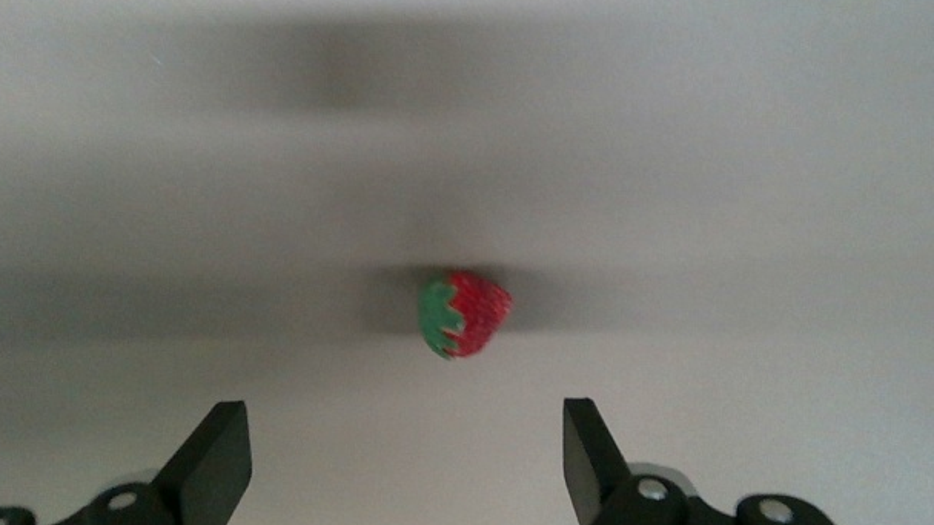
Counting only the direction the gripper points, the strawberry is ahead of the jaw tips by 4.6 centimeters.
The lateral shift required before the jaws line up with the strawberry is 1.8 centimeters to the right.
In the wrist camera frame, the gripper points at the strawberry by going up.
